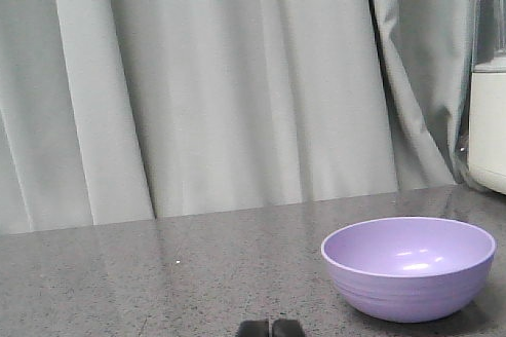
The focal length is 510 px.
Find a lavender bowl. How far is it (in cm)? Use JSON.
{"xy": [432, 252], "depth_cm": 47.6}
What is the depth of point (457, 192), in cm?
73.4
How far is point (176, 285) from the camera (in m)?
0.526
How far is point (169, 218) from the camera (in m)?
0.783
